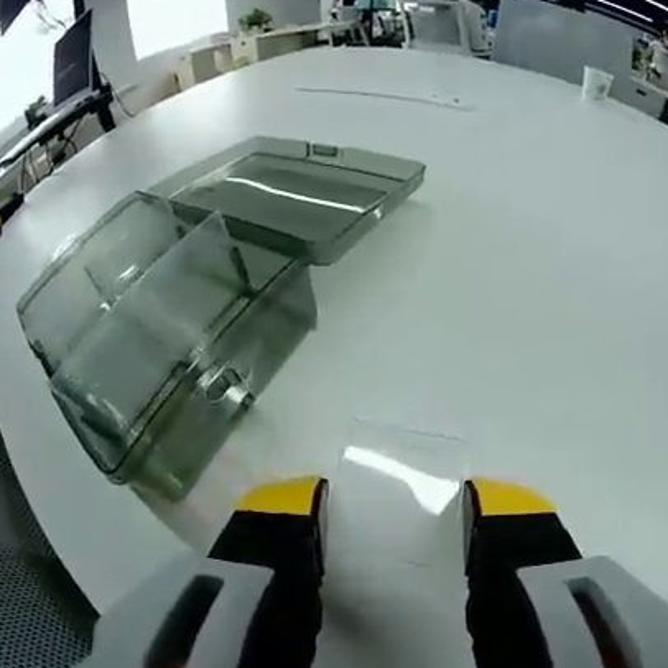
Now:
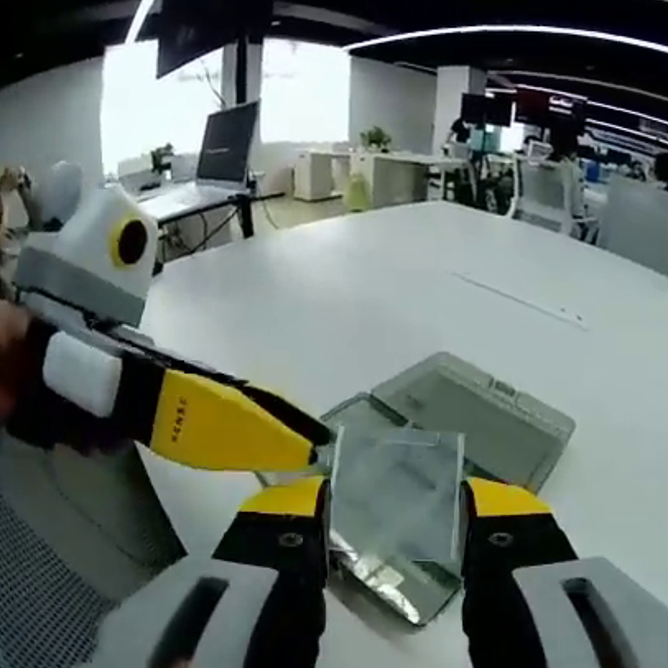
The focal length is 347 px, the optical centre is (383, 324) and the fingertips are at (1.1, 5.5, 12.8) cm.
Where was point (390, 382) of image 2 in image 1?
[178, 176]
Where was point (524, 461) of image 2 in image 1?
[338, 215]
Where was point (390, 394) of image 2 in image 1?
[179, 190]
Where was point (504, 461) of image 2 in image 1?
[308, 220]
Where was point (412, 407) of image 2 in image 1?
[199, 195]
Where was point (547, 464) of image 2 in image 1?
[375, 214]
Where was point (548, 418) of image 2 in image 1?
[381, 167]
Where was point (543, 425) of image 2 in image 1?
[374, 179]
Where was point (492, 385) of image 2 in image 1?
[310, 152]
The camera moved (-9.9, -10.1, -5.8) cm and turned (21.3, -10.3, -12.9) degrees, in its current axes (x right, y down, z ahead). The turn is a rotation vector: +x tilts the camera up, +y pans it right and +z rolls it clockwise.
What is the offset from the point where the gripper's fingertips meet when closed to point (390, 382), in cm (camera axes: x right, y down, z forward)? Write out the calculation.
In image 1: (178, 176)
Lens distortion: too large to triangulate
Depth by eye ≈ 32.2 cm
Right of the camera = (x - centre x) × depth / focal length = (390 - 383) × 32.2 / 347 = 0.6 cm
Down from the camera = (y - centre y) × depth / focal length = (382 - 324) × 32.2 / 347 = 5.4 cm
From the fingertips = (right, down, depth) - fingertips = (0.6, 5.4, 32.2) - (1.1, 5.5, 12.8) = (-0.5, -0.1, 19.4) cm
Between the fingers? no
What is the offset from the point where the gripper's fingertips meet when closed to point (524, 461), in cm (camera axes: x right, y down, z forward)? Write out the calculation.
In image 1: (338, 215)
Lens distortion: too large to triangulate
Depth by eye ≈ 24.9 cm
Right of the camera ≈ 11.4 cm
Down from the camera ≈ 11.2 cm
From the fingertips = (right, down, depth) - fingertips = (11.4, 11.2, 24.9) - (1.1, 5.5, 12.8) = (10.3, 5.7, 12.1) cm
Between the fingers? no
